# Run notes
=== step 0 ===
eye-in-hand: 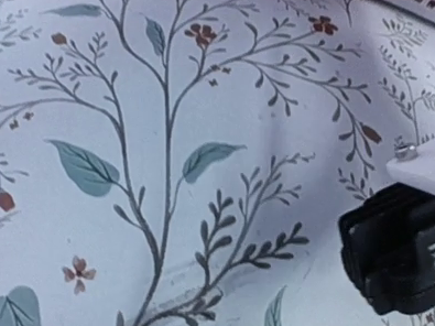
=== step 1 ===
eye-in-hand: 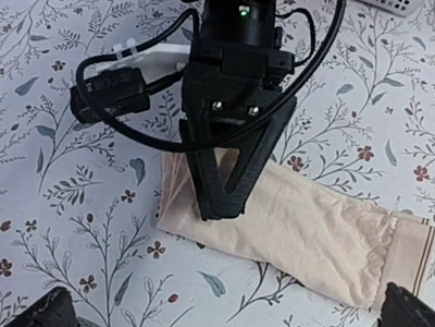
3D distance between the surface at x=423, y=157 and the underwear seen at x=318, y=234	14.9 cm
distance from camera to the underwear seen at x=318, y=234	29.8 cm
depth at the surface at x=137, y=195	31.7 cm
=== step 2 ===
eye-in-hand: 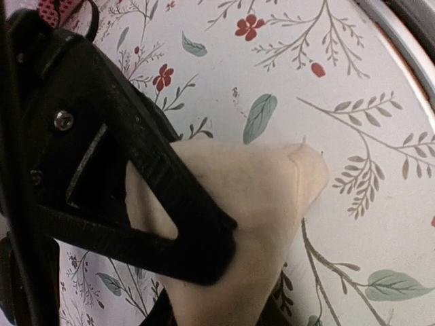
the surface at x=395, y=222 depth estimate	7.2 cm
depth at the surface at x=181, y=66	13.6 cm
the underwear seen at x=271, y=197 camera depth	6.6 cm
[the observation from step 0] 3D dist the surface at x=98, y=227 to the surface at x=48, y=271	2.2 cm
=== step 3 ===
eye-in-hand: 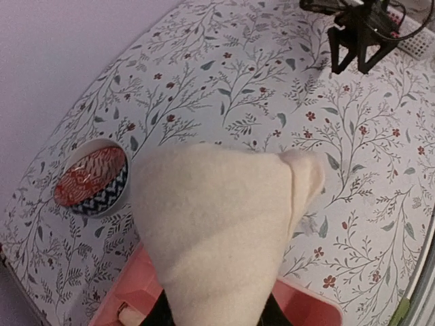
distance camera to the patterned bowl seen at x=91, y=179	32.6 cm
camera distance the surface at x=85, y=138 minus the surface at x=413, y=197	11.5 cm
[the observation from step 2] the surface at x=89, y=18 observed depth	23.4 cm
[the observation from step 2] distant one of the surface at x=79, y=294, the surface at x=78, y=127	the surface at x=79, y=294
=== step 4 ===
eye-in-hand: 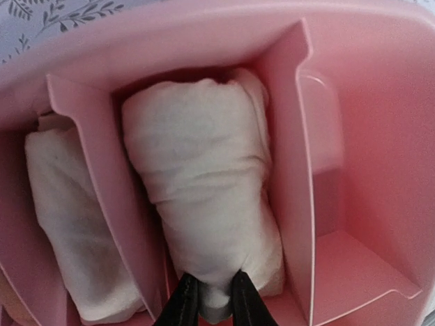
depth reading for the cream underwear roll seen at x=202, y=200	7.7 cm
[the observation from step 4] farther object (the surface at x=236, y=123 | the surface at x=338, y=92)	the surface at x=338, y=92
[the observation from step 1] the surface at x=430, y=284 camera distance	27.6 cm
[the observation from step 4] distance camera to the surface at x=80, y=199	7.9 cm
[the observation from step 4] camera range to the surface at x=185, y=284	7.5 cm
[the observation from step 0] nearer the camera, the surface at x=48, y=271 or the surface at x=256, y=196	the surface at x=48, y=271
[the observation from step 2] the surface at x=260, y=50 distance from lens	11.2 cm
